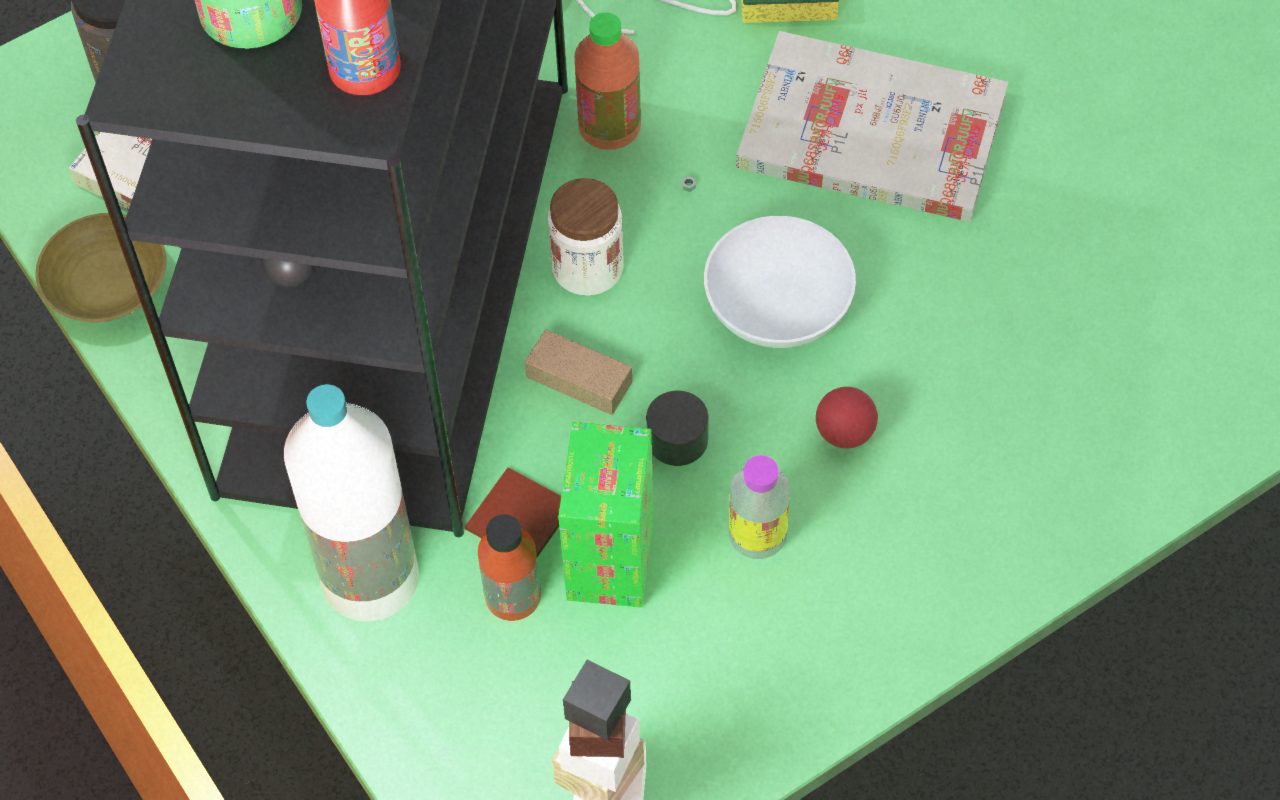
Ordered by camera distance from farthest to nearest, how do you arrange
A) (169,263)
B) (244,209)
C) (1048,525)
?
(169,263)
(1048,525)
(244,209)

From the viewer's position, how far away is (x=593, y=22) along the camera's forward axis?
2306 millimetres

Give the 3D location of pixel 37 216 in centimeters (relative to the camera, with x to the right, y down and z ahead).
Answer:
(-59.0, -18.0, 239.4)

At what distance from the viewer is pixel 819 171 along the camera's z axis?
2.380 meters

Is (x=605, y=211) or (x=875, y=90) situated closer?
(x=605, y=211)

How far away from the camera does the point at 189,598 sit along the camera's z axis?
3098 millimetres

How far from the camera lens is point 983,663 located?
2.136 m

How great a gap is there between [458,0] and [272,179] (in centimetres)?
22.2

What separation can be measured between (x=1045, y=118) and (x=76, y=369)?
1.451 m

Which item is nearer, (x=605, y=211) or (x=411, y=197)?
(x=411, y=197)

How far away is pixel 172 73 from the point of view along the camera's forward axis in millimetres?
1762

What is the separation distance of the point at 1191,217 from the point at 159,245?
0.996m

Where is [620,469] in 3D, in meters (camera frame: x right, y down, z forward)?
(-0.016, 0.058, 2.055)

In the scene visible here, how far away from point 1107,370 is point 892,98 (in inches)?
14.07

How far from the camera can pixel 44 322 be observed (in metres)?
3.312

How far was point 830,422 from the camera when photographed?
2.208 m

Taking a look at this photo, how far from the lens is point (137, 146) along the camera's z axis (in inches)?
94.51
